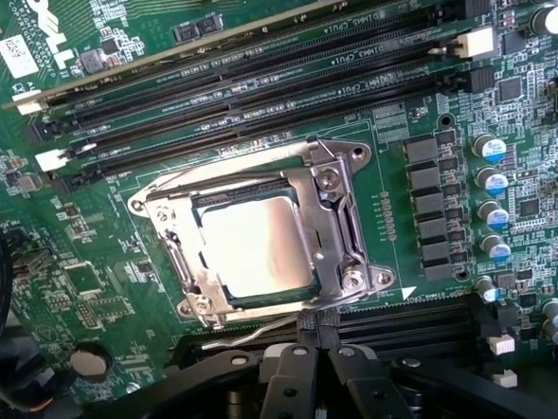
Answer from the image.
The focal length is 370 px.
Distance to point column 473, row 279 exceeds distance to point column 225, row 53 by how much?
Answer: ~0.027m
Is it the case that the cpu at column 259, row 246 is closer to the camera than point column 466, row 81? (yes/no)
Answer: No
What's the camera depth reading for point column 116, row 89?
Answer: ~0.138m
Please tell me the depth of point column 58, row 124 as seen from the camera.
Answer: ~0.135m
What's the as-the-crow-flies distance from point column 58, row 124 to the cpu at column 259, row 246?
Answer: ~0.087m
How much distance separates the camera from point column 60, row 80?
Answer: ~0.142m
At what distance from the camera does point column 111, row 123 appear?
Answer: ~0.144m
